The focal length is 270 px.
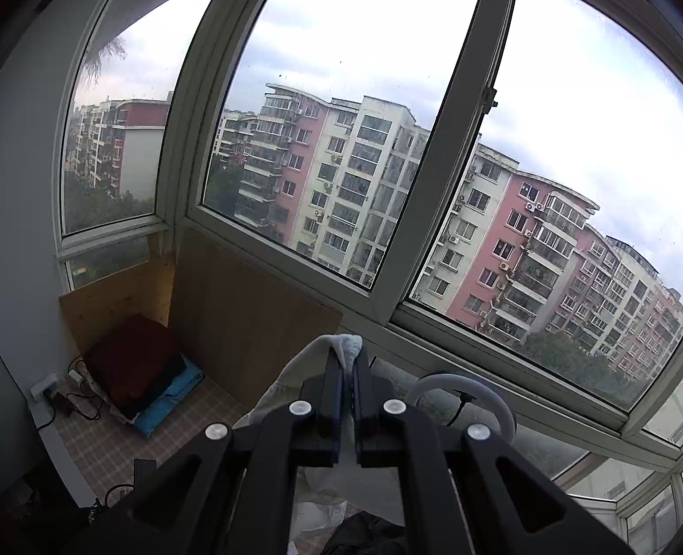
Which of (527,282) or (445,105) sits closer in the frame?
(445,105)

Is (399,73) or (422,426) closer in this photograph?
(422,426)

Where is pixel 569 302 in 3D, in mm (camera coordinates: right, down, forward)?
(503, 53, 446)

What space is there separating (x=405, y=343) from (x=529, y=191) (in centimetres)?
41.3

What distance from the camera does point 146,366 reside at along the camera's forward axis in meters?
0.55

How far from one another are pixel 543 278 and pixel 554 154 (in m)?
0.26

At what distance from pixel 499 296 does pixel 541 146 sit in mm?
334

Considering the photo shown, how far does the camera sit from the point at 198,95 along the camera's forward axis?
1.919 feet

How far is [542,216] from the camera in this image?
0.43m

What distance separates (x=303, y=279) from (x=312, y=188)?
209mm

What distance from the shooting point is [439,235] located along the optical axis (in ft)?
1.77

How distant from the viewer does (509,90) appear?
37.2cm

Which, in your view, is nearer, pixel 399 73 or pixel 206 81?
pixel 399 73

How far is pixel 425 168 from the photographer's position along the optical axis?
18.07 inches

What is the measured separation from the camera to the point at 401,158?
48.8 centimetres

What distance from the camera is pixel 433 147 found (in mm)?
440

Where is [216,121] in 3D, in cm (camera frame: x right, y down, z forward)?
(-35.4, -43.9, 62.2)
